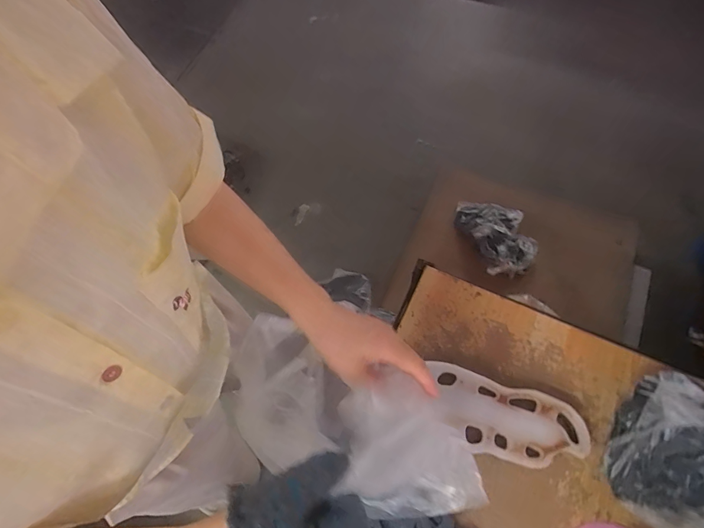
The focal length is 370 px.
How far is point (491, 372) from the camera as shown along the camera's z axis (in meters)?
0.508

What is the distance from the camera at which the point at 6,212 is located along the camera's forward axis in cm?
16.1

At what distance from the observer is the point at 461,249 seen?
4.622 ft

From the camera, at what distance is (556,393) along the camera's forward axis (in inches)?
19.84

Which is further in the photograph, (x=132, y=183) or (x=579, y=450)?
(x=579, y=450)

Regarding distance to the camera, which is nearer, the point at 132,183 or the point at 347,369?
the point at 132,183

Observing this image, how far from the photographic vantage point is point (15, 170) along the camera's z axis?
157 millimetres

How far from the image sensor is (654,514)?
414mm

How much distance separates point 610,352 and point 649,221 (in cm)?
133.4

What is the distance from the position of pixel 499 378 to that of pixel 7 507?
1.622ft

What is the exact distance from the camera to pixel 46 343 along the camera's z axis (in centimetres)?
19.2

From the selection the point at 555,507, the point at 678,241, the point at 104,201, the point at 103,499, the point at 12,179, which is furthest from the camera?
the point at 678,241

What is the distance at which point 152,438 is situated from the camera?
0.291 meters

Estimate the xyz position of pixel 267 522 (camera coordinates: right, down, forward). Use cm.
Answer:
(-5.5, 16.8, 24.0)

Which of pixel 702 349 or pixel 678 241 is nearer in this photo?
pixel 702 349

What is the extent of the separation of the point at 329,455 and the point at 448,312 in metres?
0.343

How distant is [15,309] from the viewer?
0.176 metres

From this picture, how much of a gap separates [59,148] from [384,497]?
1.393 ft

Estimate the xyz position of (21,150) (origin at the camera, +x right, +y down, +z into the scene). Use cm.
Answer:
(-13.9, -4.8, 15.6)

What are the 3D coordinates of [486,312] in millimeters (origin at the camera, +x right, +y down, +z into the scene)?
(204, 73, 563)

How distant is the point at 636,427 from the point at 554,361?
11.4 cm

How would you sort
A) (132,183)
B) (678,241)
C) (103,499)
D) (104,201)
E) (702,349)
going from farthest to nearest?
1. (678,241)
2. (702,349)
3. (103,499)
4. (132,183)
5. (104,201)

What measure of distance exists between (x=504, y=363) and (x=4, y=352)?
0.533 m
